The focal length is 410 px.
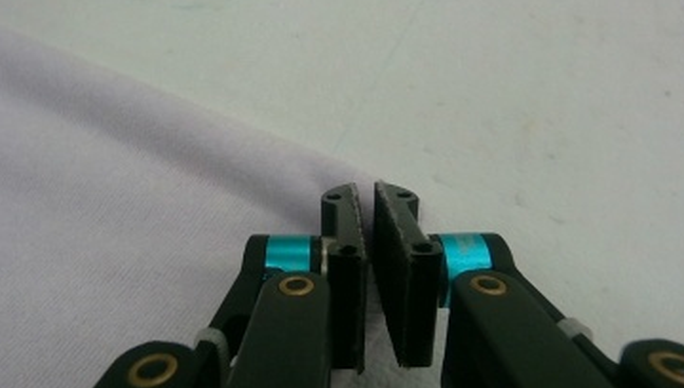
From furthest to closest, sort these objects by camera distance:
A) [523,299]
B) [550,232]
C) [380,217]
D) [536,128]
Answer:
[536,128] → [550,232] → [380,217] → [523,299]

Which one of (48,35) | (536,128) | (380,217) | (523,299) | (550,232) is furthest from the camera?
(48,35)

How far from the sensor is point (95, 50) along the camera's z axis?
0.525ft

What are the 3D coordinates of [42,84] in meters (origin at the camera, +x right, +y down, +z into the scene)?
(-0.112, -0.041, 0.149)

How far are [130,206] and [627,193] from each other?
5.91 inches

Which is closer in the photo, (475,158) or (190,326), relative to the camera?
(190,326)

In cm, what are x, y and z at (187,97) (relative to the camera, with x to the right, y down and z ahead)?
(-5.6, -3.4, 14.6)

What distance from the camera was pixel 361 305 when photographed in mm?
77

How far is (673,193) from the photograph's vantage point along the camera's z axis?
0.422 ft

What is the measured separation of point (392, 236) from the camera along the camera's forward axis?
8.4 cm

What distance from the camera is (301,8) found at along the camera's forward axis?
0.176 metres

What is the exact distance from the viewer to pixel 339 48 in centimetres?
16.2

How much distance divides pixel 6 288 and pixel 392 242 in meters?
0.105

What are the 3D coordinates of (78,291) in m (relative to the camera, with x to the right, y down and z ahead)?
(-0.071, 0.026, 0.107)

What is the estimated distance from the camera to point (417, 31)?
168mm

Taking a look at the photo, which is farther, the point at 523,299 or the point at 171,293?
the point at 171,293

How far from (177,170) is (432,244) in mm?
88

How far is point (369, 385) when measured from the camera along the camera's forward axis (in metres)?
0.094

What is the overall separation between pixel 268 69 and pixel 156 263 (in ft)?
0.270

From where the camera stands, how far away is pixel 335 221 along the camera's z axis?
0.307 ft

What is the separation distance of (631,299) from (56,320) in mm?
150

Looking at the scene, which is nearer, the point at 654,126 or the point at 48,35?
the point at 654,126

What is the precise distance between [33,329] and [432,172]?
0.390 ft
